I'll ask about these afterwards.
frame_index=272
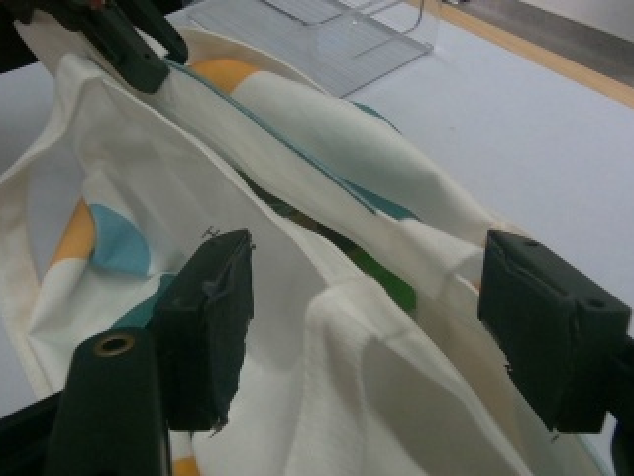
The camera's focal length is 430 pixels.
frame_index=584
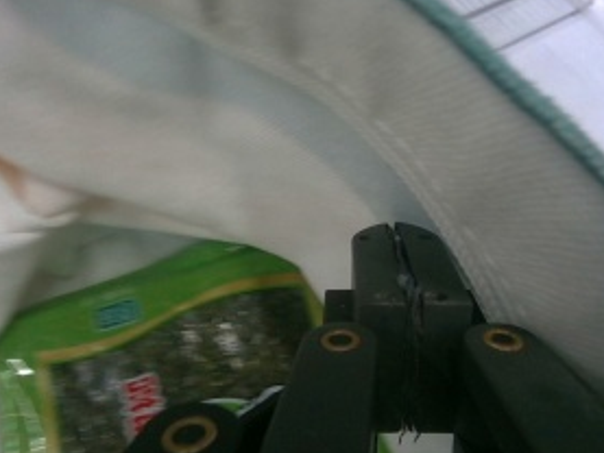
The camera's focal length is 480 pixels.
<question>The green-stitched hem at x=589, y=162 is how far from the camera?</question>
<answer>Its depth is about 6.2 centimetres.</answer>
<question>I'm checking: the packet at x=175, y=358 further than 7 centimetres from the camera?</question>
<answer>yes</answer>
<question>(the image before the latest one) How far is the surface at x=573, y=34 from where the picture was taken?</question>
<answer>That's 150.5 centimetres.</answer>
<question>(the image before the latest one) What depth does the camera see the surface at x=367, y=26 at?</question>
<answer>Maybe 34.9 centimetres.</answer>
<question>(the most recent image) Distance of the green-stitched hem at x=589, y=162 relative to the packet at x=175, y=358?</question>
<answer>About 12.6 centimetres apart.</answer>
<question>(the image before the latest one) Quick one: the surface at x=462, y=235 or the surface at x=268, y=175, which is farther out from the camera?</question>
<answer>The surface at x=462, y=235, by depth.</answer>
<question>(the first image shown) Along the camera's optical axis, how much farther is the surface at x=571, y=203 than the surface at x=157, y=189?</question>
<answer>Around 4.9 centimetres deeper.</answer>
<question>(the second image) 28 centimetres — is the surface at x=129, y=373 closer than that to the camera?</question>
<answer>yes</answer>
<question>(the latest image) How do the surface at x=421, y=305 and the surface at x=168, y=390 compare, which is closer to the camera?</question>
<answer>It's the surface at x=421, y=305.</answer>
